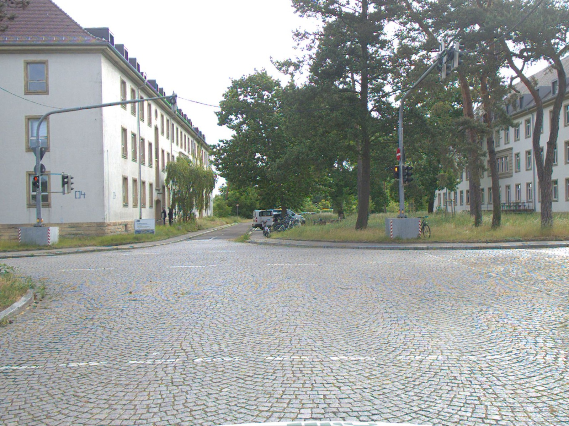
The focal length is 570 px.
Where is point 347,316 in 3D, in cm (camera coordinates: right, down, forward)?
(92, 145, 844)

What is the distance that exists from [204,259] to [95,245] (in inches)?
492

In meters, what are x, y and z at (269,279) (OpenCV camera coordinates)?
(-0.34, 1.45, 13.14)

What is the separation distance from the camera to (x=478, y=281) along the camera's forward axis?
1230cm

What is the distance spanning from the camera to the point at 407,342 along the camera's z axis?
265 inches

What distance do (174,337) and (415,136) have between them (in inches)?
1174

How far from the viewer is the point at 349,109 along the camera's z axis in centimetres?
3163

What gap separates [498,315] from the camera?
8375mm

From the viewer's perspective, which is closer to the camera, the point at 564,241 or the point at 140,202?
the point at 564,241

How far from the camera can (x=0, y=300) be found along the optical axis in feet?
32.1

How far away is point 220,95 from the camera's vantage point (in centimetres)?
4963

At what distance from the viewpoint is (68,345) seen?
23.2ft

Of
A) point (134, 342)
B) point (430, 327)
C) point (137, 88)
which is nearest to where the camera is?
point (134, 342)

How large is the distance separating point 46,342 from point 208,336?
205 centimetres

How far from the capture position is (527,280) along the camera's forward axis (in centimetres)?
1243

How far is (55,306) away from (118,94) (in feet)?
110

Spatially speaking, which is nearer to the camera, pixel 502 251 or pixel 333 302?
pixel 333 302

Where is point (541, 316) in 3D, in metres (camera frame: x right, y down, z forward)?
(3.75, 1.44, 8.28)

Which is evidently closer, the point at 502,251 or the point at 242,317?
the point at 242,317

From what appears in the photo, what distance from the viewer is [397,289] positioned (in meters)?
11.2

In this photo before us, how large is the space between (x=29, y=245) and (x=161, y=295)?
19.3m

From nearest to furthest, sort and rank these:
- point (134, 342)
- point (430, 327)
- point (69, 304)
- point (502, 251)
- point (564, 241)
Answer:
point (134, 342) < point (430, 327) < point (69, 304) < point (502, 251) < point (564, 241)

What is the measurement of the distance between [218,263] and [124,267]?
2.79 meters
